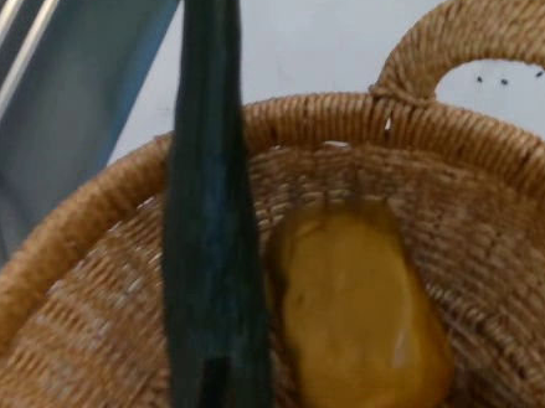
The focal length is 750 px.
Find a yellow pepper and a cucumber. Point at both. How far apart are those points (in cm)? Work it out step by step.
Yellow pepper: at (361, 325), depth ≈ 25.3 cm
Cucumber: at (212, 200), depth ≈ 24.2 cm
Difference in the image plane ≈ 6.5 cm
Depth difference = 25.3 − 24.2 = 1.1 cm
Straight-line distance = √(difference in the image plane² + depth difference²) = √(6.5² + 1.1²) = 6.6 cm
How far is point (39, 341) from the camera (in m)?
0.296
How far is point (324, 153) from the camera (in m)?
0.277
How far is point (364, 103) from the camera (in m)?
0.255
